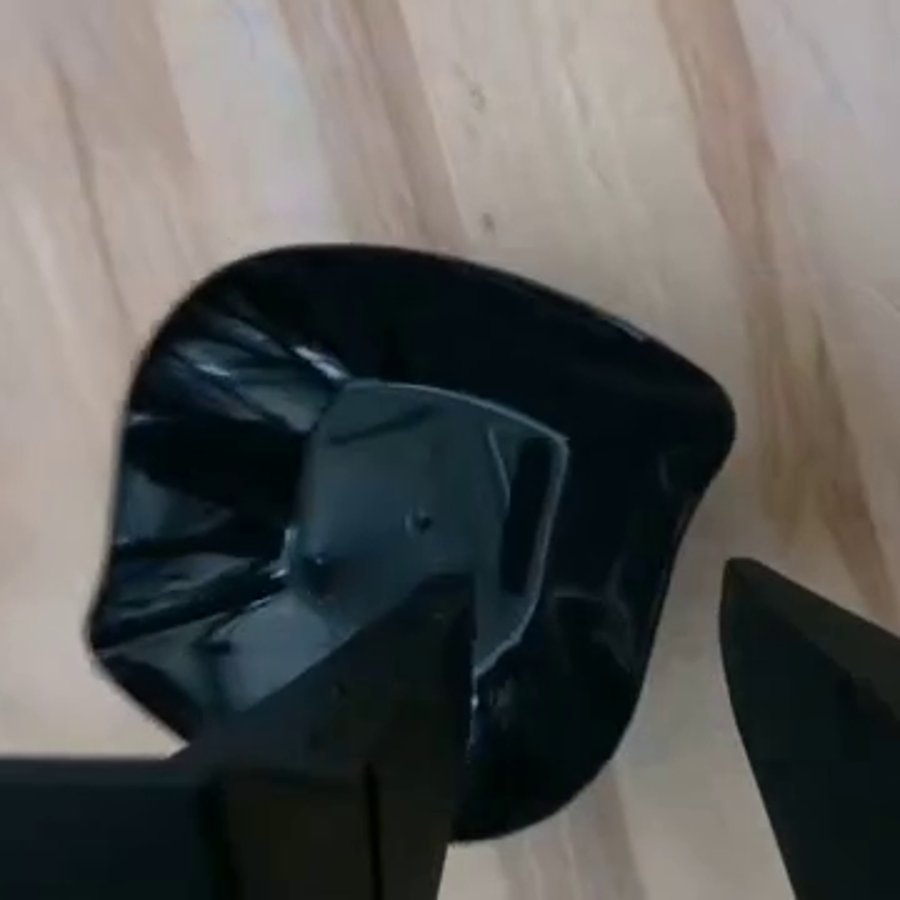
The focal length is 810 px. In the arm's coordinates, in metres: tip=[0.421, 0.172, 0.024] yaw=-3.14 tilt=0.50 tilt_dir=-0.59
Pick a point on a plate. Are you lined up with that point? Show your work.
Plate: at (436, 476)
Where the gripper would land: (592, 591)
Gap right in the picture ~ -0.019 m
Gap up in the picture ~ 0.016 m
Picture right, in the arm's axes = (cos(yaw), sin(yaw)) = (cos(-3.14), sin(-3.14)) = (-1.000, -0.002)
Picture up, in the arm's axes = (-sin(yaw), cos(yaw)) = (0.002, -1.000)
Move = gap right * picture right + gap up * picture up = -0.019 * (-1.000, -0.002) + 0.016 * (0.002, -1.000) = (0.019, -0.016) m
New position = tip + move = (0.421, 0.172) + (0.019, -0.016) = (0.440, 0.156) m
Length of the move = sqrt(0.019**2 + (-0.016)**2) = 0.025 m
Lined up (within 0.02 m)? 0.025 >= 0.02, so no
